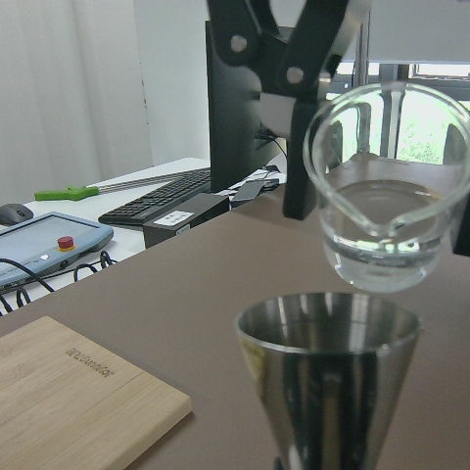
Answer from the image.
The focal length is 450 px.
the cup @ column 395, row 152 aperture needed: 49 millimeters
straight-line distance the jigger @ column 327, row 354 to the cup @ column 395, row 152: 65 millimeters
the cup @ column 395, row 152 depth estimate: 136 millimeters
